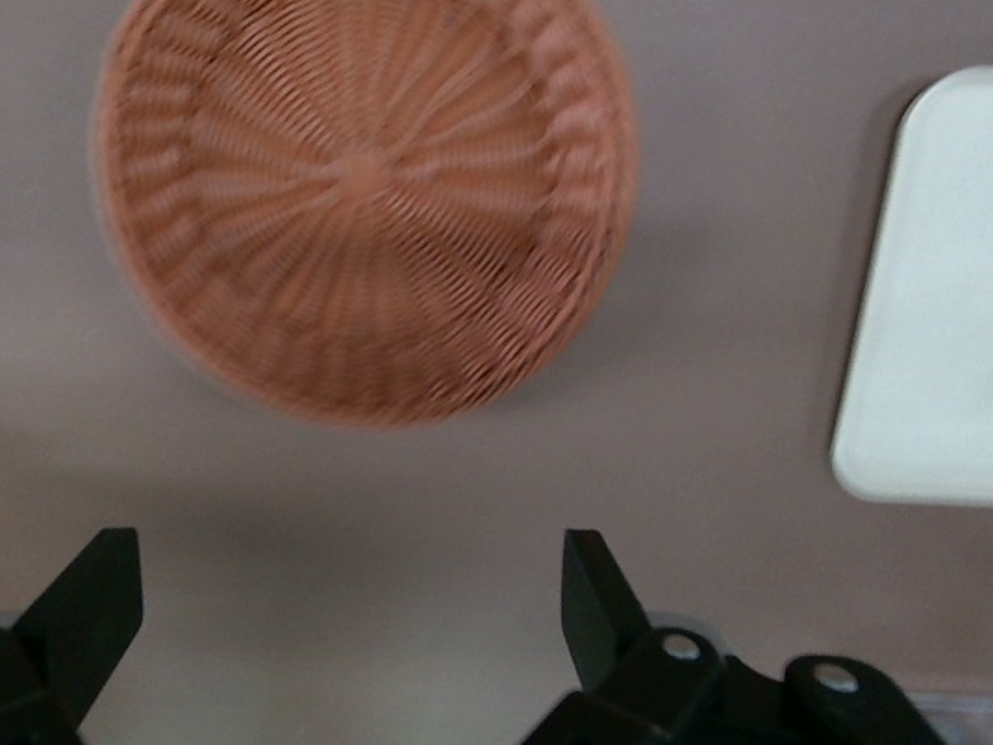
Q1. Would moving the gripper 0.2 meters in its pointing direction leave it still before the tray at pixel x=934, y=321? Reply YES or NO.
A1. YES

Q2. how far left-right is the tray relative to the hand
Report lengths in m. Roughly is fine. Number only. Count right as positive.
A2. 0.34

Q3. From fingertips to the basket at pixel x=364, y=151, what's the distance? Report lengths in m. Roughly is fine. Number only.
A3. 0.30

